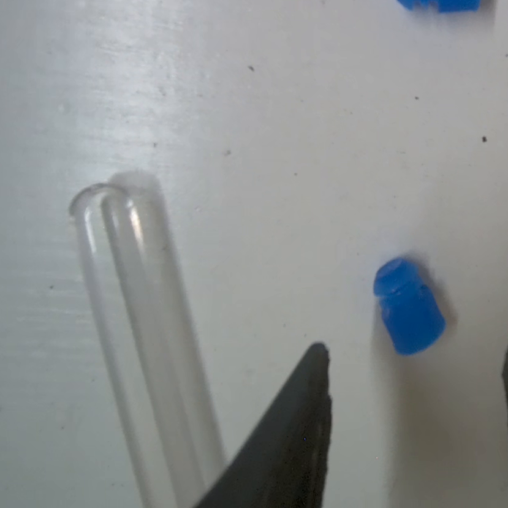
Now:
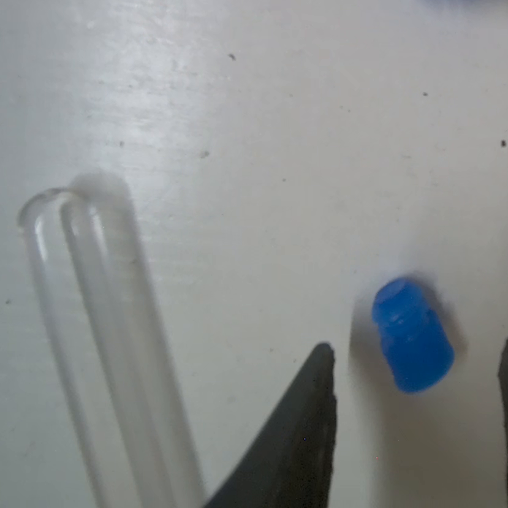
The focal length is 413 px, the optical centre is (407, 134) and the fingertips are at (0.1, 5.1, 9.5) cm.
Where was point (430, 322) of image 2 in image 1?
[424, 295]
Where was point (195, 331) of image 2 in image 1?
[218, 310]
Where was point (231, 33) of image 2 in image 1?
[250, 48]
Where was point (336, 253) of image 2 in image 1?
[341, 237]
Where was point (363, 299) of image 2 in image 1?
[366, 277]
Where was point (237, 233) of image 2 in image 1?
[255, 221]
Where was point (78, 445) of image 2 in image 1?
[112, 415]
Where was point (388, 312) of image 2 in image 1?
[387, 286]
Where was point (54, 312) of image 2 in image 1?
[98, 293]
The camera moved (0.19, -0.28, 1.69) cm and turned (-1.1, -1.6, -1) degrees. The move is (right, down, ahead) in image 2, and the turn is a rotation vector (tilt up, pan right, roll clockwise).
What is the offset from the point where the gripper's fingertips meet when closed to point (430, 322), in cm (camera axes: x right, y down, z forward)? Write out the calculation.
Same point in image 1: (424, 295)
Lens distortion: small
Without the rotation = (424, 295) rotated by (1.1, 1.6, 1) degrees = (433, 287)
Shift in y = 287 − 322 = -35 px
Pixels from centre = 287 − 134 = 153 px
Depth = (focal length × move down − pixels from centre × move ahead) ÷ shift = (413 × (-0.28) − 153 × 1.69) ÷ (-35) = (-115.64 − 258.57) ÷ (-35) = -374.21 ÷ (-35) = 10.7 cm
Right of the camera ≈ 0.6 cm
Down from the camera ≈ 4.6 cm
Offset = (right, down, depth) − fingertips = (0.6, 4.6, 10.7) − (0.1, 5.1, 9.5) = (0.5, -0.5, 1.2) cm
Is that point where the fingertips would close? maybe
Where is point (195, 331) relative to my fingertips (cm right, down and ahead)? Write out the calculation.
Same point in image 1: (218, 310)
Lens distortion: small
Without the rotation = (218, 310) rotated by (1.1, 1.6, 1) degrees = (230, 295)
Shift in y = 295 − 331 = -36 px
Pixels from centre = 295 − 134 = 161 px
Depth = (focal length × move down − pixels from centre × move ahead) ÷ shift = (413 × (-0.28) − 161 × 1.69) ÷ (-36) = (-115.64 − 272.09) ÷ (-36) = -387.73 ÷ (-36) = 10.8 cm
Right of the camera ≈ -5.6 cm
Down from the camera ≈ 4.8 cm
Offset = (right, down, depth) − fingertips = (-5.6, 4.8, 10.8) − (0.1, 5.1, 9.5) = (-5.7, -0.3, 1.3) cm
Is that point where the fingertips would close? no
